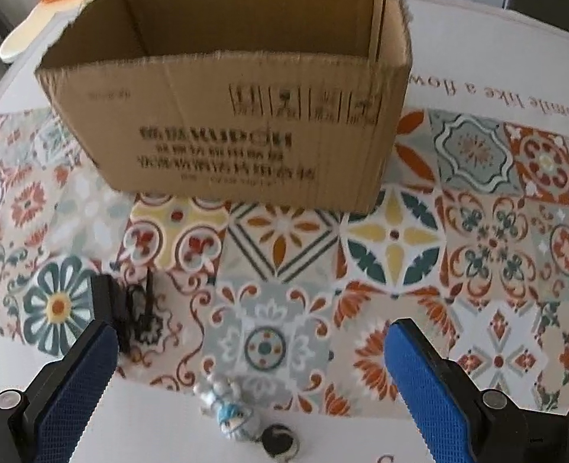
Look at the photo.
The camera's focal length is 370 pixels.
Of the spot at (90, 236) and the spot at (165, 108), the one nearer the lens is the spot at (165, 108).
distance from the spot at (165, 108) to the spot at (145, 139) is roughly 41 mm
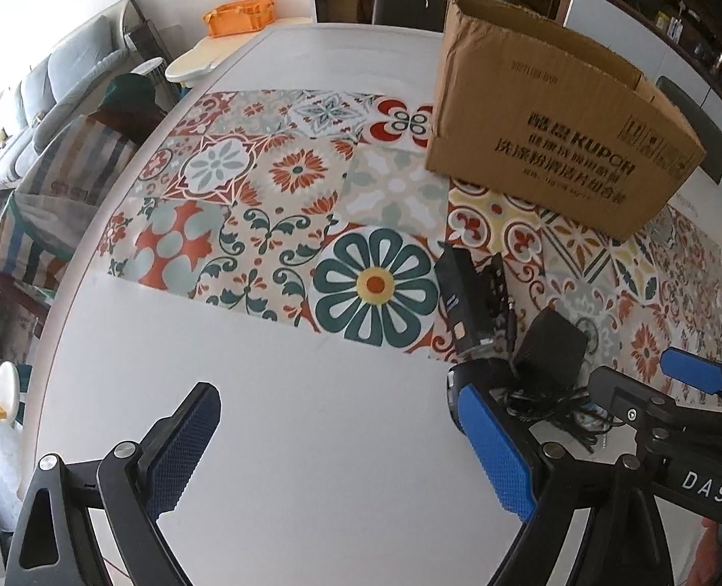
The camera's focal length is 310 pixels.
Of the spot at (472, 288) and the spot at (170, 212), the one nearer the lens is the spot at (472, 288).
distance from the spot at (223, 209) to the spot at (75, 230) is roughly 234 mm
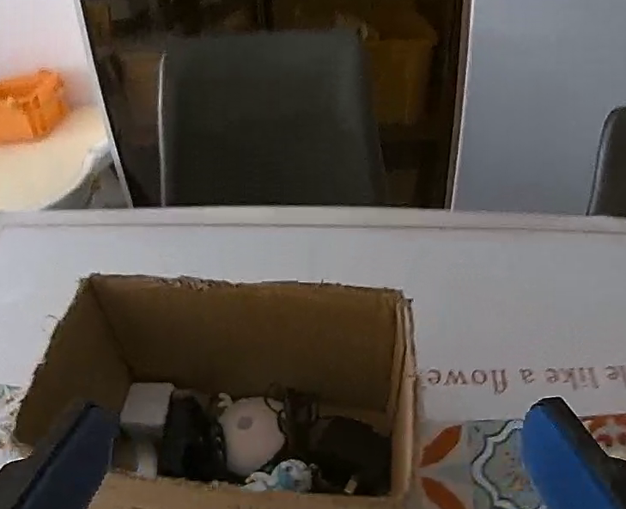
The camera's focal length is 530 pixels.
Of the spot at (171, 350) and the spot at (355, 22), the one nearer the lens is the spot at (171, 350).
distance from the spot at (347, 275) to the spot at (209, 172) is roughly 467 mm
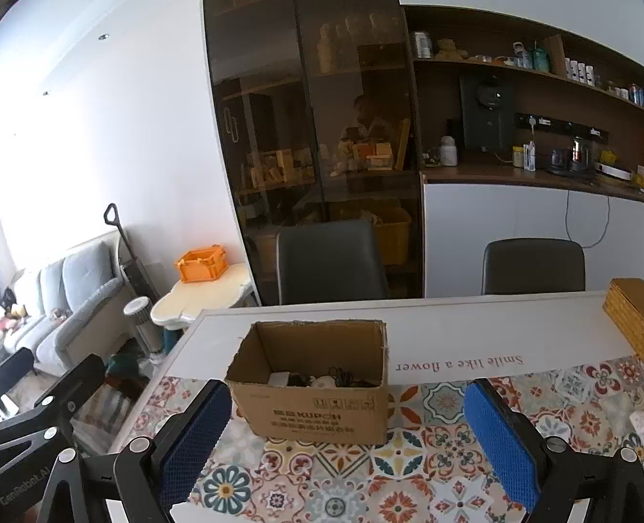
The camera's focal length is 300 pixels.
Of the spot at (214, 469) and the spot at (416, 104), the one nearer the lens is the spot at (214, 469).
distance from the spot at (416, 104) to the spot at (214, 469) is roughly 1287 mm
